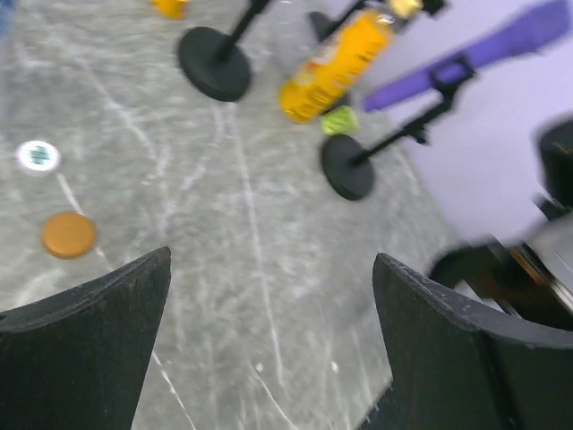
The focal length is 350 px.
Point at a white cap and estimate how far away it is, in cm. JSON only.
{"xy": [38, 155], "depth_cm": 30.1}
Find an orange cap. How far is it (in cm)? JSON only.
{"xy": [68, 235], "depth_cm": 29.4}
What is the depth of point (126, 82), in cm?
38.9
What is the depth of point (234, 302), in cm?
37.5
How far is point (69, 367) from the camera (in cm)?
8.0
